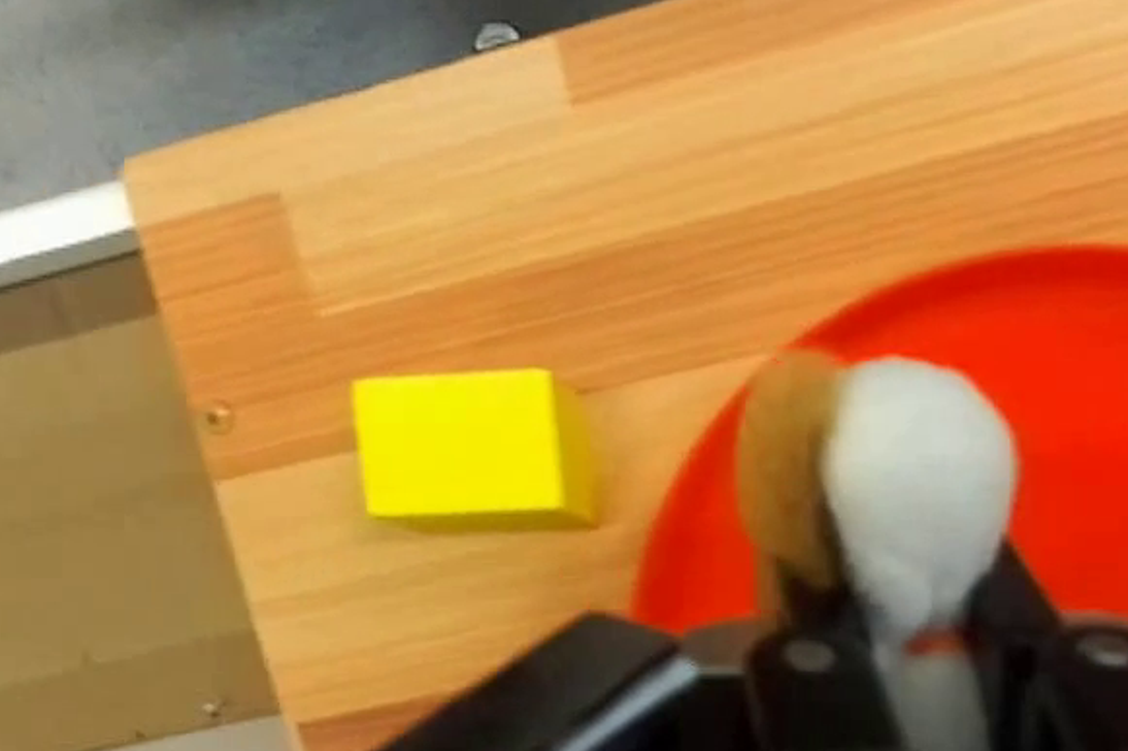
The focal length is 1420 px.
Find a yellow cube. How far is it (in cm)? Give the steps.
Position in the image: (474, 441)
Edge pixels: (470, 372), (479, 529)
Apparent size = √((479 - 470)² + (529 - 372)²) = 157 px
Real size ≈ 3.2 cm
Distance from the camera = focal length × real size / apparent size = 1420 × 3.2 / 157 = 28.9 cm
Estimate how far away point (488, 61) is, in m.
0.31
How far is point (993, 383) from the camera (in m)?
0.30
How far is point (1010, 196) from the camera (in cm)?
29.6
